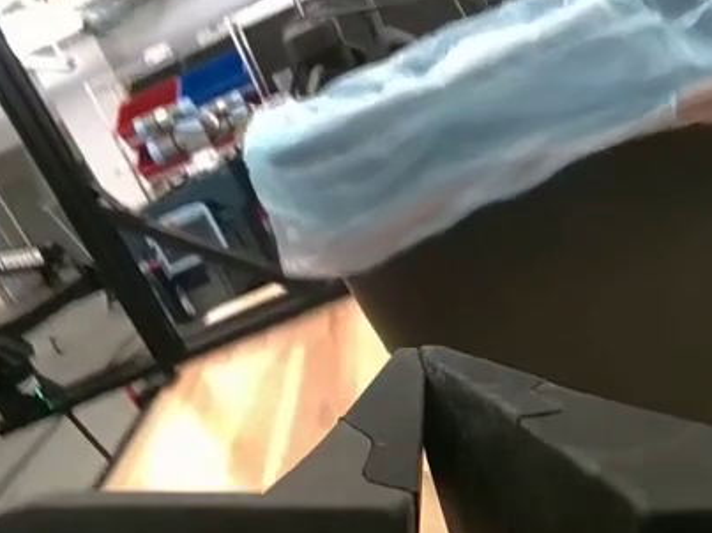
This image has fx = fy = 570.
- Determine whether point (184, 242) is positioned at a distance of less than 42 inches from the camera.
- Yes
- Determine whether point (643, 124) is positioned at a distance of less than 10 inches from the camera.
- Yes
- Determine whether point (705, 39) is positioned at a distance of less than 4 inches from the camera.
- No
